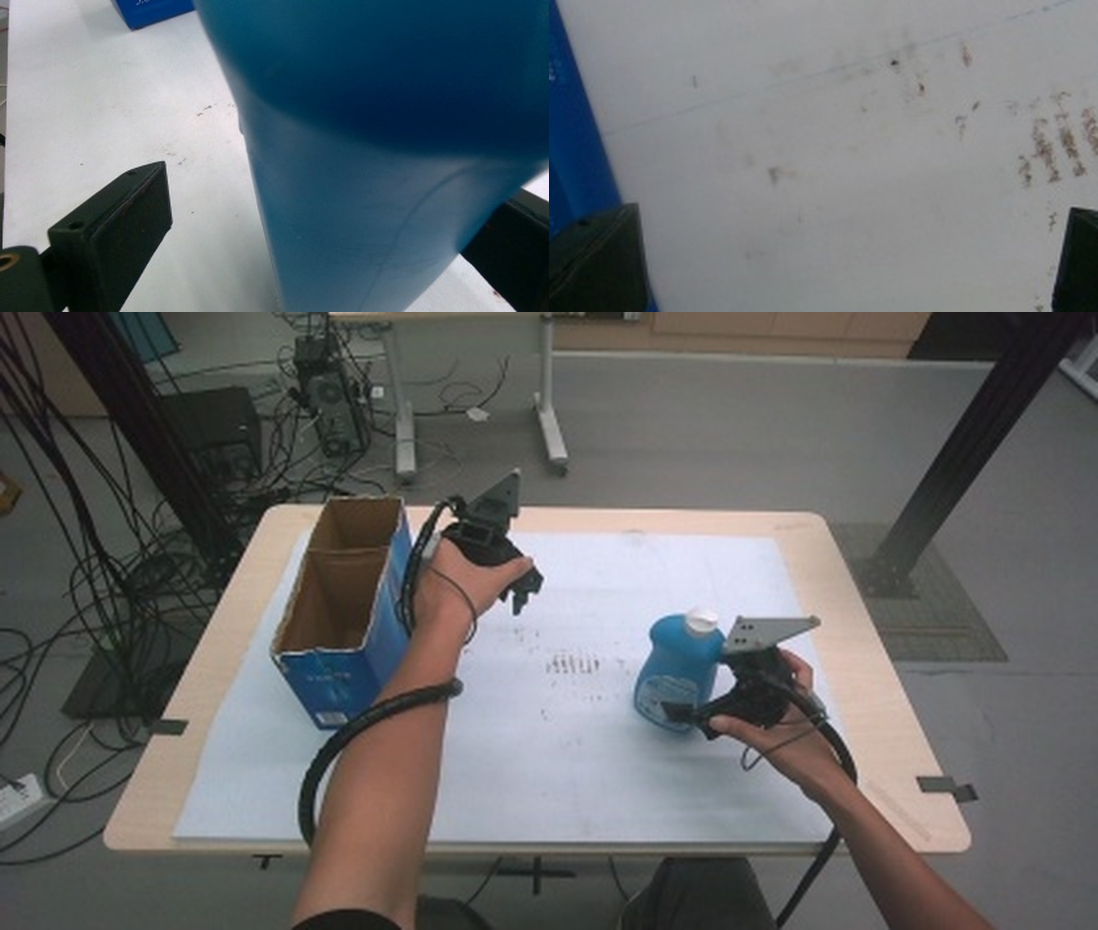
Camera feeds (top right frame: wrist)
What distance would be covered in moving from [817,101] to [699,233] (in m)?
0.088

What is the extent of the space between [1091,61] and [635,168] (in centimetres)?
21.8

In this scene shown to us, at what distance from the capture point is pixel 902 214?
0.218 m

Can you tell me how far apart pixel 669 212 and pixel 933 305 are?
13.9 cm

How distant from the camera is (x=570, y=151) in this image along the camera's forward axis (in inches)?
7.57

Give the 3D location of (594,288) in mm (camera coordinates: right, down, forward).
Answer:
(-38, 22, 73)

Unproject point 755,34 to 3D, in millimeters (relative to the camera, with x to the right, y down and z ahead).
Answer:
(-32, -57, 218)

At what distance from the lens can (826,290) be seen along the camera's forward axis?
0.728 ft

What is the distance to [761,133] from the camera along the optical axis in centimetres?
22.0

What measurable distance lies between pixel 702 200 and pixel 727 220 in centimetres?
1.6

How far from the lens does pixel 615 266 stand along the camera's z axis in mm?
80

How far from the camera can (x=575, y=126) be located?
202 millimetres

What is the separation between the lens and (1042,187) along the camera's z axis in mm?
215

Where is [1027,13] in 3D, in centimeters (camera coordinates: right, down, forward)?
(9.1, -6.3, 21.2)

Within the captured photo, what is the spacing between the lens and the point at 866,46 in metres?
0.216

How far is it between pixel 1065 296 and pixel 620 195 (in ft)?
0.661

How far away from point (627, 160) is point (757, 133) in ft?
0.221

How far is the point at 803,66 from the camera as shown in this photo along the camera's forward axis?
0.712ft
